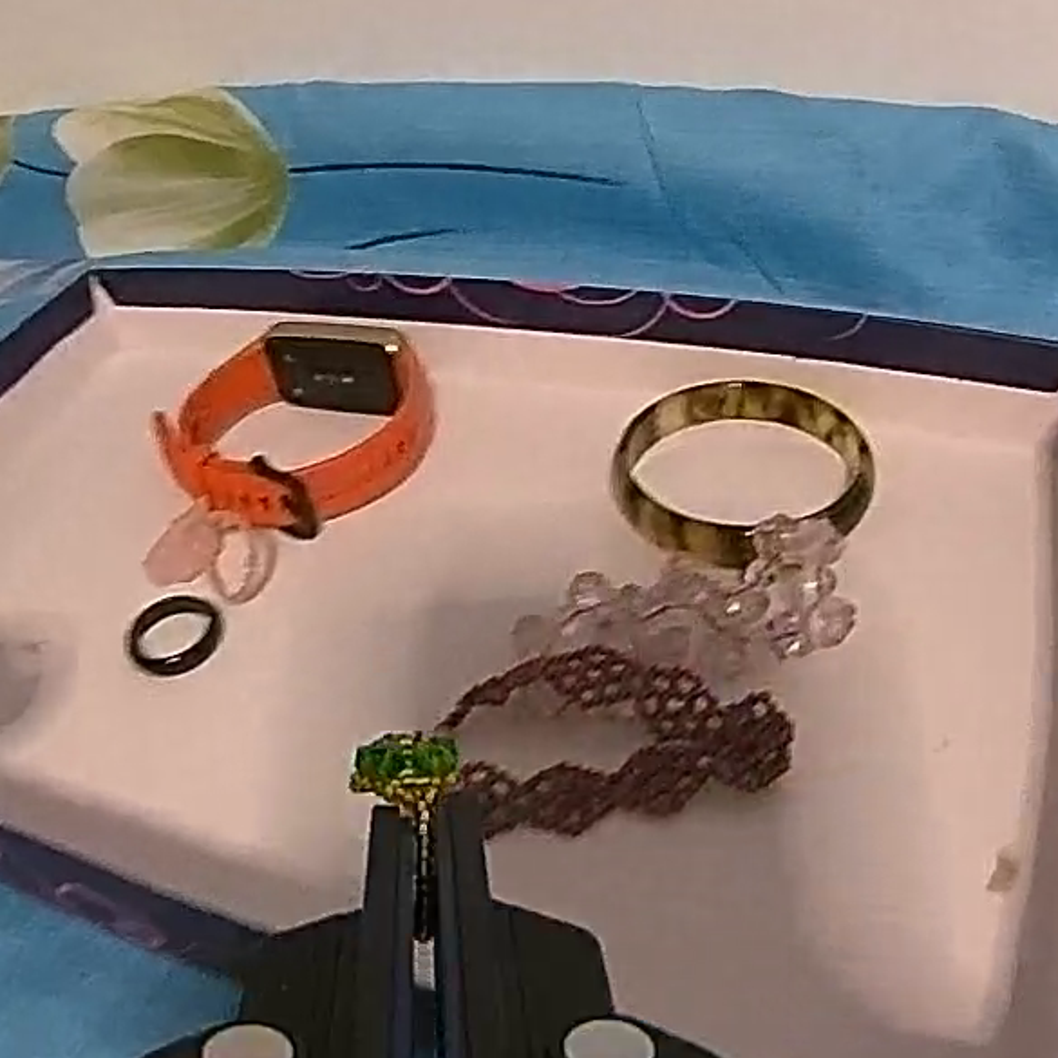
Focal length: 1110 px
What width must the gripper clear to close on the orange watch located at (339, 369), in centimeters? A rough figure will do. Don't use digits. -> Seven centimetres.
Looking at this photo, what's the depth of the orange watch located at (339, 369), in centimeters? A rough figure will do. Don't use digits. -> Twenty-nine centimetres.
